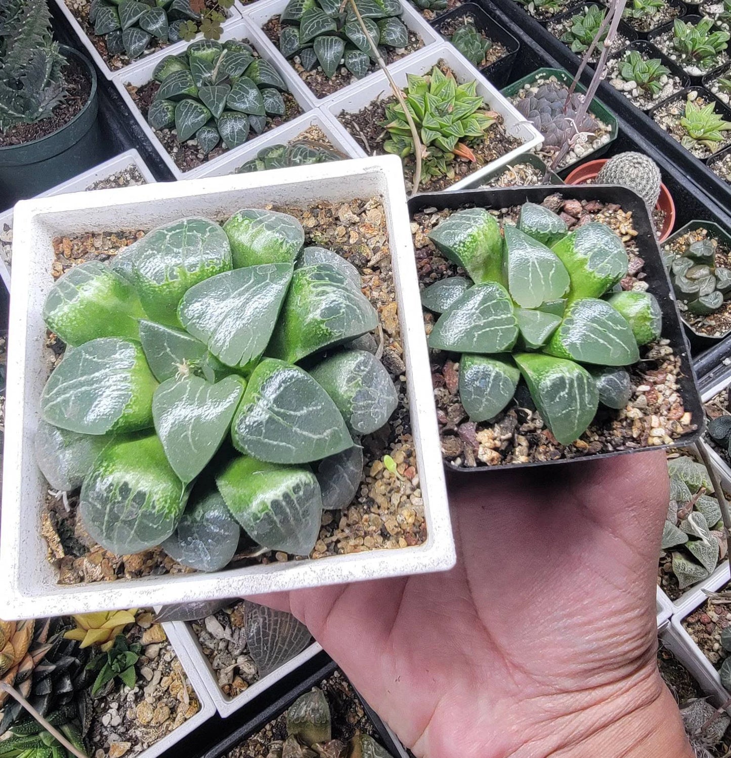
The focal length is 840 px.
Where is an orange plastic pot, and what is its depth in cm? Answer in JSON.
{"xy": [662, 200], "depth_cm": 48.1}
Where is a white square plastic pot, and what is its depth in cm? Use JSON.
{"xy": [463, 75], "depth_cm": 48.6}
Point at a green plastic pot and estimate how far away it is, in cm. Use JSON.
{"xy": [593, 109], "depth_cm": 50.0}
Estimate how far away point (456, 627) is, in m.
0.33
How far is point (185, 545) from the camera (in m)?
0.25
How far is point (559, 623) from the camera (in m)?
0.32
